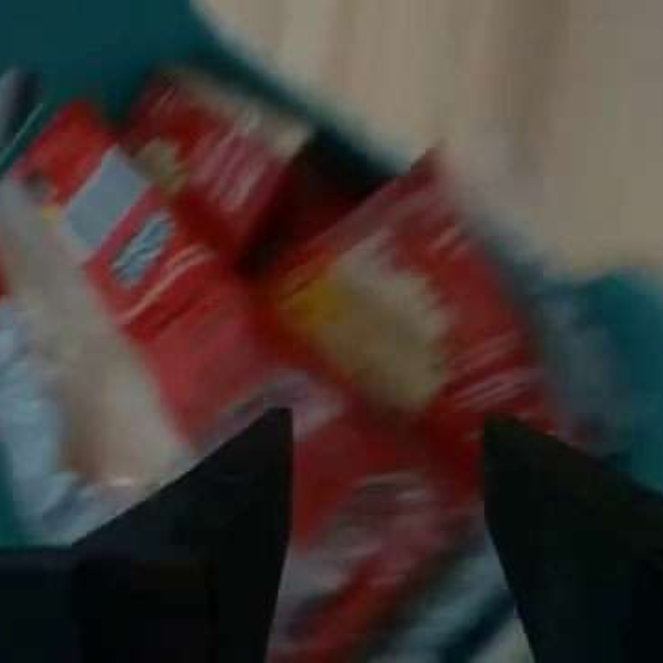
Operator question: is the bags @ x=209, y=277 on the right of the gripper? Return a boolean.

false

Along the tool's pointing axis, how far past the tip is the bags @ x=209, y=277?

5.8 cm

